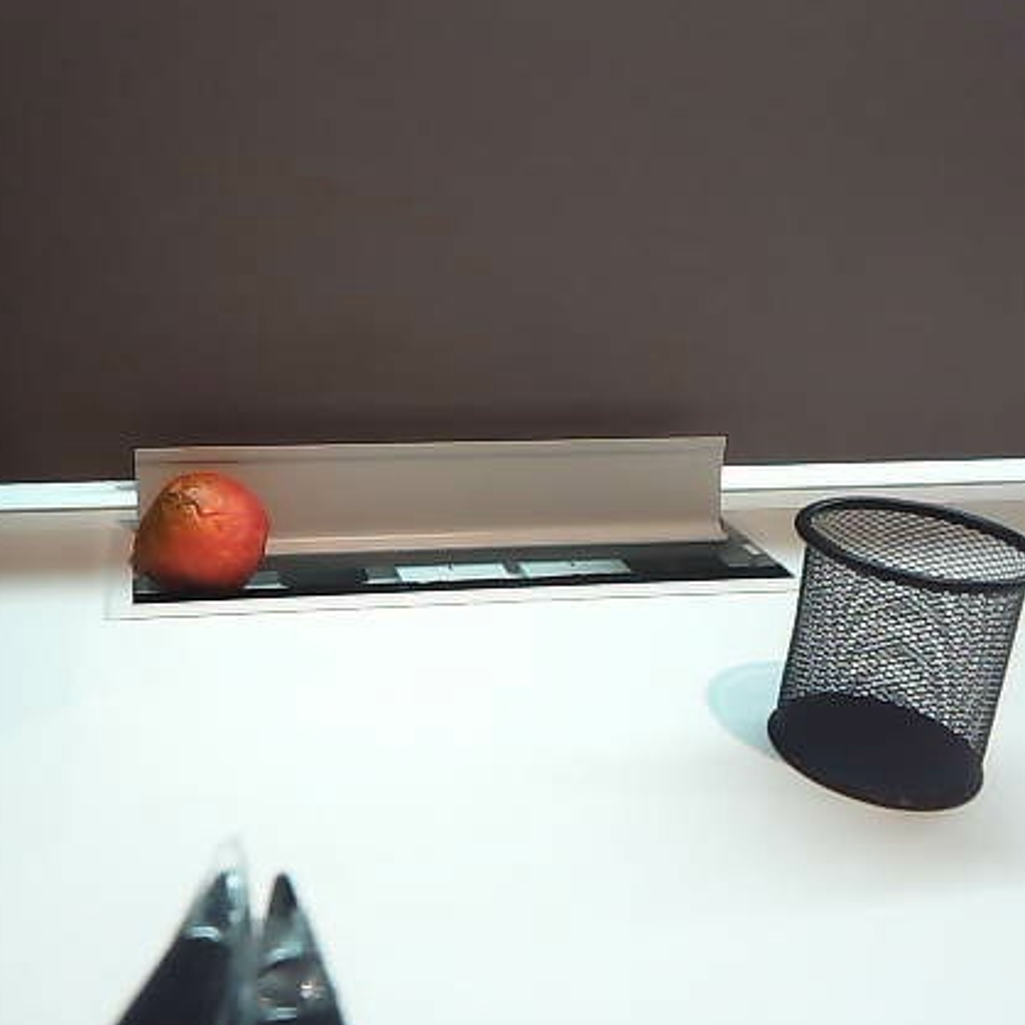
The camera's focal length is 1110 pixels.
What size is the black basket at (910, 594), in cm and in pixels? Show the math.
True size ≈ 12.7 cm
Opposite edges: (878, 804), (928, 506)
Size in pixels = √((928 − 878)² + (804 − 506)²) = 302 px
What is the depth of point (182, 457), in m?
0.65
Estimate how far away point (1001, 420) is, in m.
0.77
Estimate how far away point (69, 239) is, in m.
0.63
